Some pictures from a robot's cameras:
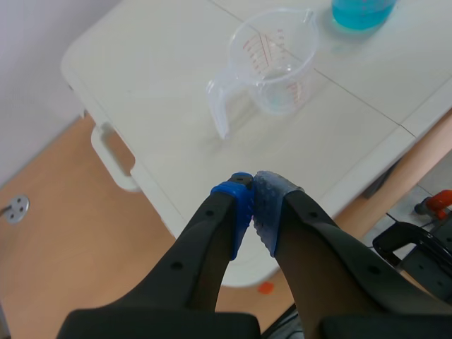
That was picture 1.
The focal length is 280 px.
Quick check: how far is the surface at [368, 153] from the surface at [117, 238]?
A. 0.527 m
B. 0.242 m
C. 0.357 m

A. 0.527 m

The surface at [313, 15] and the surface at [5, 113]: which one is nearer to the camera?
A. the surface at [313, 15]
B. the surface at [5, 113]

A. the surface at [313, 15]

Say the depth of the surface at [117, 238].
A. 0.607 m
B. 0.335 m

A. 0.607 m

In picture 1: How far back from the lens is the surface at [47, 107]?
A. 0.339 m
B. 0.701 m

B. 0.701 m

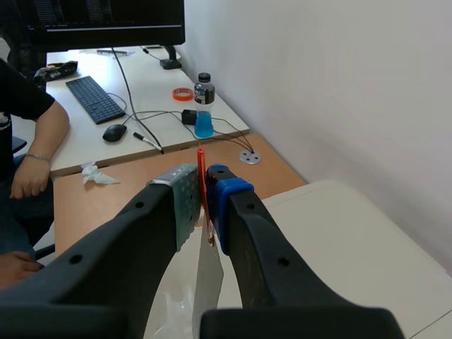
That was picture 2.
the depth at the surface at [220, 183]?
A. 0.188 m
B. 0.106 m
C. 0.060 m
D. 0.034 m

B. 0.106 m

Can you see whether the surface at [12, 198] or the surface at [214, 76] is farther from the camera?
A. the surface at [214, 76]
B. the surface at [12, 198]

A. the surface at [214, 76]

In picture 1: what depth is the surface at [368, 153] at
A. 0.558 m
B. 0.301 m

B. 0.301 m

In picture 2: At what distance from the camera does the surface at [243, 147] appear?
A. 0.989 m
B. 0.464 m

A. 0.989 m

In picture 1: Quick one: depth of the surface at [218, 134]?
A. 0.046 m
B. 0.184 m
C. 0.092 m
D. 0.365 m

D. 0.365 m

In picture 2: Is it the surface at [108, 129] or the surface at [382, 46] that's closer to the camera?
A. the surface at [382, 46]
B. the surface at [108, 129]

A. the surface at [382, 46]

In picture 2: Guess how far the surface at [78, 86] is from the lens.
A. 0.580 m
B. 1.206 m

B. 1.206 m

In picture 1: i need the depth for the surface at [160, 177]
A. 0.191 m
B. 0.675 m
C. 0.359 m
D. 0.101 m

C. 0.359 m

